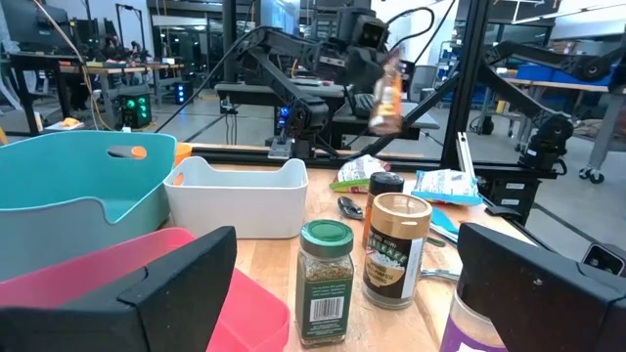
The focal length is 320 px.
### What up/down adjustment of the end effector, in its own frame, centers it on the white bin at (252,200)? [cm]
down 11.6 centimeters

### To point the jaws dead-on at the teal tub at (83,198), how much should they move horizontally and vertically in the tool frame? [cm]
left 20.6 centimeters, down 5.0 centimeters

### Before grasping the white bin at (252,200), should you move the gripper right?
no

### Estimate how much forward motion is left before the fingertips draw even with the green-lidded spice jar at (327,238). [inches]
4.9 inches

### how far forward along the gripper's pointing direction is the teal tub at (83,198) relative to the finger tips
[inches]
5.8 inches

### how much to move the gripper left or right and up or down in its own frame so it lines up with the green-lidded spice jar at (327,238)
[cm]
left 0.1 centimeters, down 7.4 centimeters

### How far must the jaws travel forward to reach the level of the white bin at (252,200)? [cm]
29.2 centimeters

